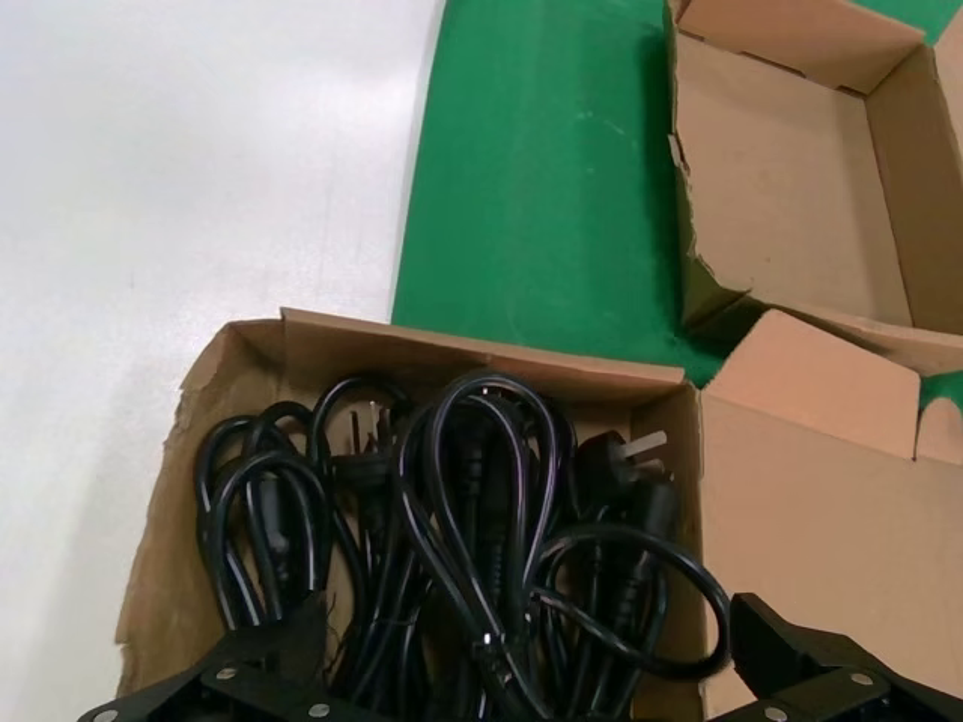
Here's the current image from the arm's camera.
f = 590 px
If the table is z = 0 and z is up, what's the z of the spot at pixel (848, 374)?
Its height is 44 millimetres.

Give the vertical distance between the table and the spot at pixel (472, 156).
It's 0 millimetres up.

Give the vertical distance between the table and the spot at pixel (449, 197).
Its height is 0 millimetres.

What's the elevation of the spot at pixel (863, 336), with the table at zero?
Its height is 48 millimetres.

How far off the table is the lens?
It's 276 millimetres up.

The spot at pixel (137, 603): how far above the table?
It's 38 millimetres up.

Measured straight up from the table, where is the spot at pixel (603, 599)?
Its height is 37 millimetres.

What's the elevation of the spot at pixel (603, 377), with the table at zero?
It's 48 millimetres up.

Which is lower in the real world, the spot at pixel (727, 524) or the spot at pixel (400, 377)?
The spot at pixel (400, 377) is lower.

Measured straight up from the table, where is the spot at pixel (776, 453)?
Its height is 40 millimetres.

